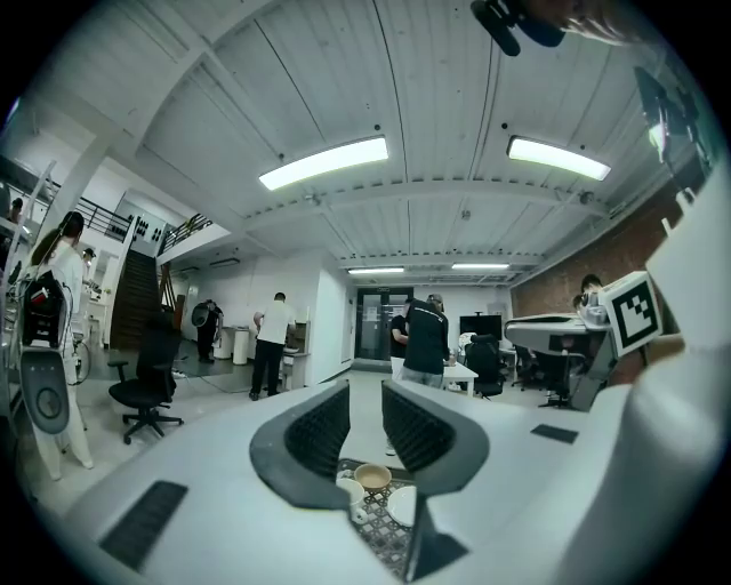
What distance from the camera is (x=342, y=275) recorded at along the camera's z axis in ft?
14.59

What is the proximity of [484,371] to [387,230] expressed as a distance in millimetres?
2709

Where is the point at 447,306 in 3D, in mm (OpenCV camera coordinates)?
(2470, 337, 4741)

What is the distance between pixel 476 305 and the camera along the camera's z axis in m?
4.51

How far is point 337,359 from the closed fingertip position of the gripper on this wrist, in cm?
430.9

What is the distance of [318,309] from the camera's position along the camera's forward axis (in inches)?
129.58

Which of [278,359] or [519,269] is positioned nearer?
[278,359]

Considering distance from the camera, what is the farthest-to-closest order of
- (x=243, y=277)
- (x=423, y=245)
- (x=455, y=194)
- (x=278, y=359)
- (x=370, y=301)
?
(x=370, y=301) > (x=243, y=277) > (x=423, y=245) > (x=278, y=359) > (x=455, y=194)

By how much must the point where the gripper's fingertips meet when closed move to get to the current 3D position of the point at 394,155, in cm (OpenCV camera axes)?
(32.0, -148.7, 136.3)

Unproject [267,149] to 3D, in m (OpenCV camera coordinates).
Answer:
(-0.989, -1.530, 1.342)

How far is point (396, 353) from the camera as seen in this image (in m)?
2.19

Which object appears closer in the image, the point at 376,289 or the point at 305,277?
the point at 305,277

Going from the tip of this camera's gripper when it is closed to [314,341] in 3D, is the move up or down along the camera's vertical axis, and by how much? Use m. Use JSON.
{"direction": "down", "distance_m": 0.812}

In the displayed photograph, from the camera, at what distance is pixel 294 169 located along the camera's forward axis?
1233mm

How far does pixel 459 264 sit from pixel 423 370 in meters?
2.60

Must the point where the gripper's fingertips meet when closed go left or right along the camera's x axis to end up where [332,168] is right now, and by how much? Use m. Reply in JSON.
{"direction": "left", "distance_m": 0.257}

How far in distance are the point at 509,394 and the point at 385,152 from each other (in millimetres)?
4152

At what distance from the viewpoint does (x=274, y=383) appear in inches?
89.39

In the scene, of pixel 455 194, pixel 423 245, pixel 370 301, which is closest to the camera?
pixel 455 194

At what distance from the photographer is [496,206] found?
190.7 centimetres

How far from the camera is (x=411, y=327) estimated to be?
1531 millimetres

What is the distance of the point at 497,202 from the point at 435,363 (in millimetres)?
2273

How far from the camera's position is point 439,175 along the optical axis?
163.9 cm

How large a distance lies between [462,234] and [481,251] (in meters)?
0.91

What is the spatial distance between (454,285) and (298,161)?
16.321 ft

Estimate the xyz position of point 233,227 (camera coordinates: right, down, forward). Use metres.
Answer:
(-2.129, -1.115, 2.354)

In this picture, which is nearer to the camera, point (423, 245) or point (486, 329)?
point (423, 245)
